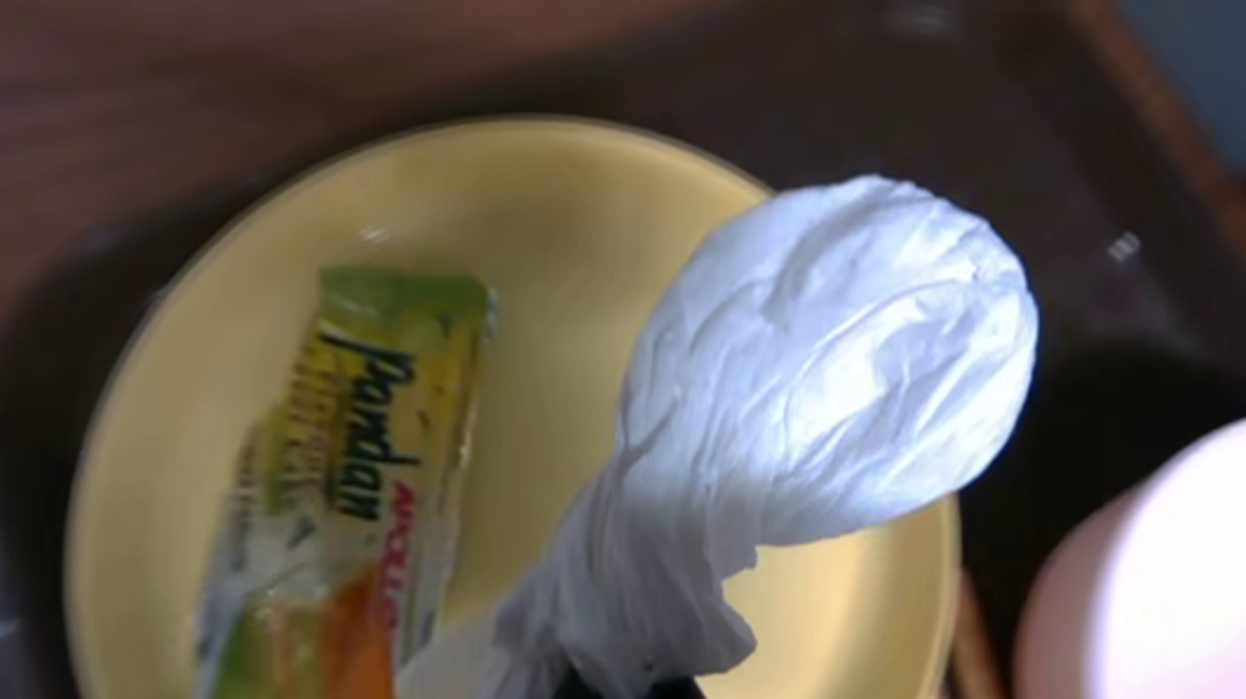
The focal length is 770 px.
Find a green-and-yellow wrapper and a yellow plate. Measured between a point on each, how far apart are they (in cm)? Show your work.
Green-and-yellow wrapper: pixel (346, 540), depth ≈ 16.1 cm
Yellow plate: pixel (566, 212), depth ≈ 18.6 cm
Gap in the image plane ≈ 8.9 cm
Depth gap = 18.6 − 16.1 = 2.5 cm
Distance = √(gap in the image plane² + depth gap²) = √(8.9² + 2.5²) = 9.2 cm
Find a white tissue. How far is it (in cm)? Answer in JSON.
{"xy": [838, 353], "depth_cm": 9.4}
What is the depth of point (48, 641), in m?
0.167
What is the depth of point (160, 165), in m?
0.200
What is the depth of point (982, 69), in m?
0.223
